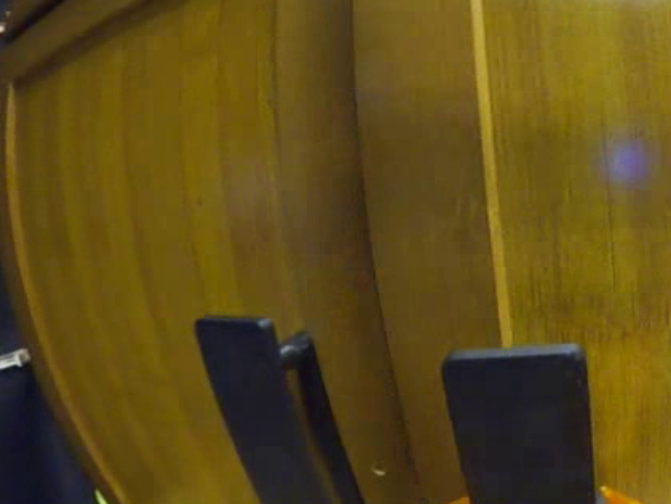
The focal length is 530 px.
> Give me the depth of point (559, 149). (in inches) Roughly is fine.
5 in.
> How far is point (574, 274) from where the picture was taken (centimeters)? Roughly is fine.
About 12 cm from the camera.
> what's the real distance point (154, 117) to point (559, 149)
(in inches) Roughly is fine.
6 in or so.
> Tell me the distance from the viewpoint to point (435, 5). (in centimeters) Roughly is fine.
Point (435, 5) sits about 12 cm away.
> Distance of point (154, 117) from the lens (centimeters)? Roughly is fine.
I'd estimate 19 cm.
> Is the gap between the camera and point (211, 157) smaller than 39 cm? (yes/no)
yes
